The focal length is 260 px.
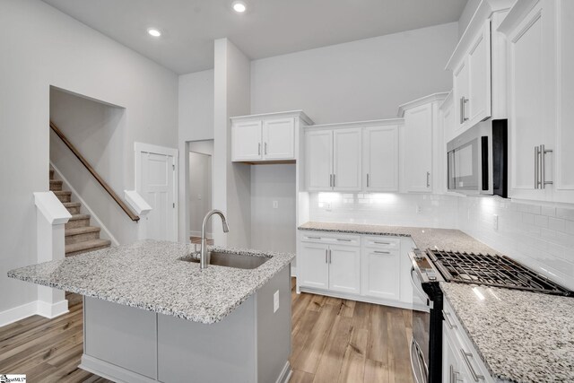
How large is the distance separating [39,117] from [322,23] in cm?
354

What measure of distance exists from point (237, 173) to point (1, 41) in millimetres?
2794

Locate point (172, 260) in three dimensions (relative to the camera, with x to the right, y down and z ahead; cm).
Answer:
(-79, 48, 182)

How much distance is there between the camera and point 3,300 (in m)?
2.69

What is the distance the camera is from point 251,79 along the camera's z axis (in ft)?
14.4

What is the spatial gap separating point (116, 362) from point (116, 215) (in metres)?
2.94

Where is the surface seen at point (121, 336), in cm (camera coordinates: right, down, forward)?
(-113, 99, 178)

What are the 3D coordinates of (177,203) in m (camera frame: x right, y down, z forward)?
(-2.08, 0.22, 4.97)

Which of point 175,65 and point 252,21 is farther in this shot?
point 175,65

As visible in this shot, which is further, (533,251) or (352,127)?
(352,127)

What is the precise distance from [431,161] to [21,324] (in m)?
4.64

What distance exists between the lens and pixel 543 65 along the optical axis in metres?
1.04

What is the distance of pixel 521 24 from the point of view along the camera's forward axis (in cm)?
118

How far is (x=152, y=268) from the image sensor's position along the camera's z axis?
164cm

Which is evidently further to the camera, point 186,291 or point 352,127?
point 352,127

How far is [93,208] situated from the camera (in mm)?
4328

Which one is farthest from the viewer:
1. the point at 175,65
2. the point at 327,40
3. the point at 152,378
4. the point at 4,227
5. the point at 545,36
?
the point at 175,65

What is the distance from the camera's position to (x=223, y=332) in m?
1.54

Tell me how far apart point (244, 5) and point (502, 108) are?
2.88 meters

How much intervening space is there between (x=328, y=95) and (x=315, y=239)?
2.14m

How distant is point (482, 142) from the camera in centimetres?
147

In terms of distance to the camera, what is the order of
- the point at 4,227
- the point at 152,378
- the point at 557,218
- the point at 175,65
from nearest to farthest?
the point at 557,218 < the point at 152,378 < the point at 4,227 < the point at 175,65

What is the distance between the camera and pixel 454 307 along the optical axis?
118 centimetres
